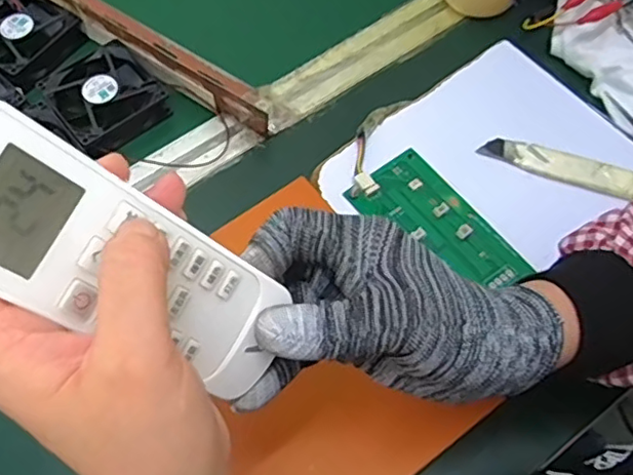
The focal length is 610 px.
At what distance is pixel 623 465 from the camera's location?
0.988 ft

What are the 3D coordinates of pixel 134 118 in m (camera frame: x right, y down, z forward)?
(-0.144, -0.095, 0.471)

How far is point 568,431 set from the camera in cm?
37.5

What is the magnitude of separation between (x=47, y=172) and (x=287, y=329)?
112mm

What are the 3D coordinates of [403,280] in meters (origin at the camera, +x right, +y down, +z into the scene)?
(0.036, 0.018, 0.255)

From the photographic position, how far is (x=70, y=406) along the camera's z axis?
179 mm

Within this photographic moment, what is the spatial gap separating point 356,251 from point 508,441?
188 millimetres

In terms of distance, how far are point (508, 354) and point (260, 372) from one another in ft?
0.35

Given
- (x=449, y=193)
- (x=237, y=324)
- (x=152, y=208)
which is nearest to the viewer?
(x=152, y=208)

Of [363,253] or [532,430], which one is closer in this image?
[363,253]

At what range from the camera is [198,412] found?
0.614 feet

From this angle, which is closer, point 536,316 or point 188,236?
point 188,236

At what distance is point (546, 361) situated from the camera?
0.922 feet

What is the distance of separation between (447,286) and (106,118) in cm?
32.7

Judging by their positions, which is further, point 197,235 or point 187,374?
point 197,235

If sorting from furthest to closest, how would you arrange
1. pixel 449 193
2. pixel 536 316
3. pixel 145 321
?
pixel 449 193 → pixel 536 316 → pixel 145 321

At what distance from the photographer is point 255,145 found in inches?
18.88

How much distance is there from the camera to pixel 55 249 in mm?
200

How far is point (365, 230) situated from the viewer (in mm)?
273

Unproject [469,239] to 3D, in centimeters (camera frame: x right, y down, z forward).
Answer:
(10.4, 0.2, 42.8)

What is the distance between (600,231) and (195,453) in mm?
256

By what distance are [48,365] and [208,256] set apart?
74 millimetres

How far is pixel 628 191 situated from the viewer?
1.469 ft
